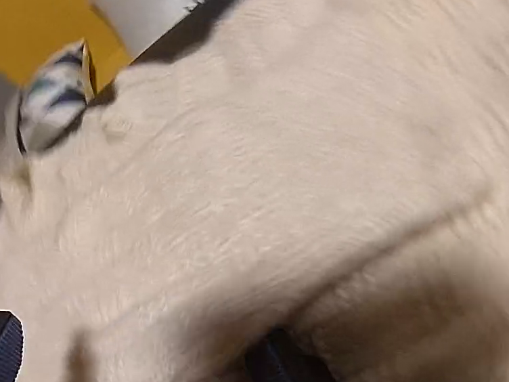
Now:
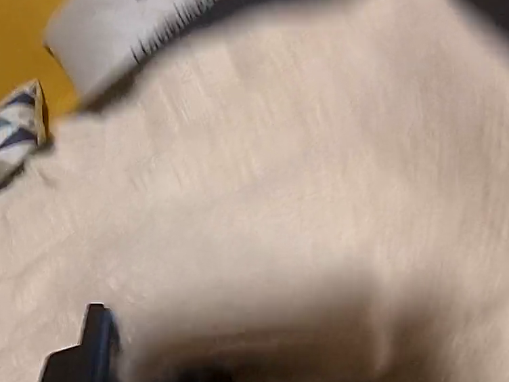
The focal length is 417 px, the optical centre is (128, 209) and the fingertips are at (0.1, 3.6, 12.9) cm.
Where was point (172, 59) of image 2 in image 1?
[252, 1]
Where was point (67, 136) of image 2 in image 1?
[131, 86]
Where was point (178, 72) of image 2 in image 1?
[260, 13]
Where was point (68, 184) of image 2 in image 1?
[133, 138]
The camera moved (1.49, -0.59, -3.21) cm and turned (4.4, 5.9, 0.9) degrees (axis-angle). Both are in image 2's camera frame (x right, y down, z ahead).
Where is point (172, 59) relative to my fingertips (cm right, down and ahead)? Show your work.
Same point in image 1: (252, 1)
Lens distortion: too large to triangulate
Estimated depth ≈ 23.8 cm
Right of the camera ≈ 2.6 cm
Down from the camera ≈ -9.0 cm
Offset = (right, down, depth) − fingertips = (2.6, -9.0, 23.8) − (0.1, 3.6, 12.9) = (2.5, -12.6, 10.9) cm
Would closing now pinch that exact spot? no
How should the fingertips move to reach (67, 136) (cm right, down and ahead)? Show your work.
Same point in image 1: (131, 86)
Lens distortion: too large to triangulate
Estimated depth ≈ 27.4 cm
Right of the camera = (x − centre x) × depth ÷ focal length = (67 − 128) × 27.4 ÷ 417 = -4.0 cm
Down from the camera = (y − centre y) × depth ÷ focal length = (136 − 209) × 27.4 ÷ 417 = -4.8 cm
Offset = (right, down, depth) − fingertips = (-4.0, -4.8, 27.4) − (0.1, 3.6, 12.9) = (-4.1, -8.4, 14.5) cm
Would closing now pinch that exact spot? no
